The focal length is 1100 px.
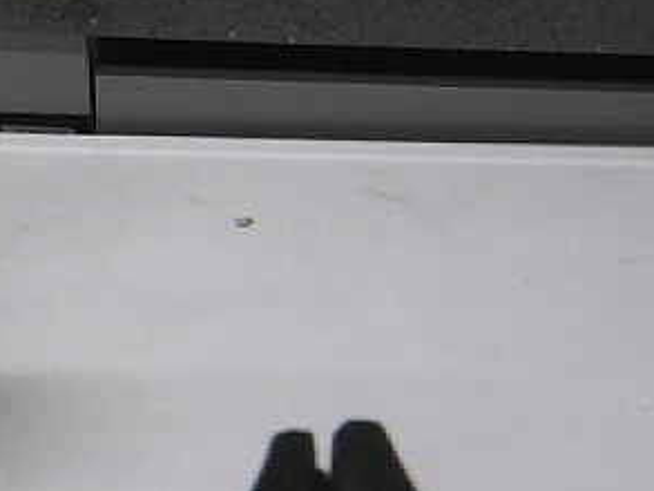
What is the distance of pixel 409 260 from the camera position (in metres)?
0.487

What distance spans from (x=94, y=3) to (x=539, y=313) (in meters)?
0.264

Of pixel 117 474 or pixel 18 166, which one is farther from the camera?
pixel 18 166

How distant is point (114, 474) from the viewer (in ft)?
1.189

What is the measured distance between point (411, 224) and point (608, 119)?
15.3 centimetres

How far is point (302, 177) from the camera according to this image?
55.4 cm

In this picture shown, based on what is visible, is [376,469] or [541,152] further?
[541,152]

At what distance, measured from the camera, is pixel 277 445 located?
4.24 inches

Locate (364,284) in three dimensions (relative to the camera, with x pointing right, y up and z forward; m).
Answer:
(0.016, -0.017, 0.468)

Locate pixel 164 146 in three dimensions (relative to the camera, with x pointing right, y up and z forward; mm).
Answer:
(-86, 52, 577)

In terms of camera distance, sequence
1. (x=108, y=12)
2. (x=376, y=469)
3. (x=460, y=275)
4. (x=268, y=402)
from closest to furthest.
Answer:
(x=376, y=469), (x=268, y=402), (x=460, y=275), (x=108, y=12)

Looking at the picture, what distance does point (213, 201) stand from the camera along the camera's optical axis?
1.728ft

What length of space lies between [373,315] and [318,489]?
1.152 ft

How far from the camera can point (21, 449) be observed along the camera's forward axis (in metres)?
0.371

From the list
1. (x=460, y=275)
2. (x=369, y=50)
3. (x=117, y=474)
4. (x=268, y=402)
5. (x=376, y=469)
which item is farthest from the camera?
(x=369, y=50)

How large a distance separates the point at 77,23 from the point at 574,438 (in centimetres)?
31.7

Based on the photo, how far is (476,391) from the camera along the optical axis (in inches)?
16.10

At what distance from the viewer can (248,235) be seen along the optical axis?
0.501m

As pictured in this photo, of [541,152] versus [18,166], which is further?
[541,152]

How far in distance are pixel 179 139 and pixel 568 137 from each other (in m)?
0.212

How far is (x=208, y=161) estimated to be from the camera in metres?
0.564

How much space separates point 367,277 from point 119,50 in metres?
0.201

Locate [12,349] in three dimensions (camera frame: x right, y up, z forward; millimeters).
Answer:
(-119, -39, 419)
